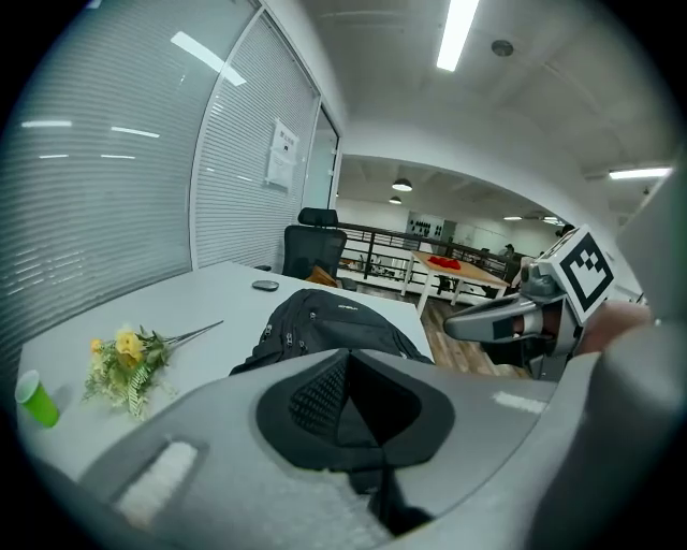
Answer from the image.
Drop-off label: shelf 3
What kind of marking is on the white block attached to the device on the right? It has a black-and-white square marker with a blocky, pixel-like pattern.
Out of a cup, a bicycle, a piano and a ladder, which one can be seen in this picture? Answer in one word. Cup
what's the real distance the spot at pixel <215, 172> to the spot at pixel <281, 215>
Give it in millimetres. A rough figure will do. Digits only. 692
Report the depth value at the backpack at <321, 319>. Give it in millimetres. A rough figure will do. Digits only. 369
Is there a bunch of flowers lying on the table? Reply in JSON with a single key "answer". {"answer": "yes"}
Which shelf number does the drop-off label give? The drop-off label gives shelf 3.
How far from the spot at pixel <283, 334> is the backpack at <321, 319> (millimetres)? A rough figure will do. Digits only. 109
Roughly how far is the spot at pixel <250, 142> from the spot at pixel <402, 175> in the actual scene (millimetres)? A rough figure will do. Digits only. 3739
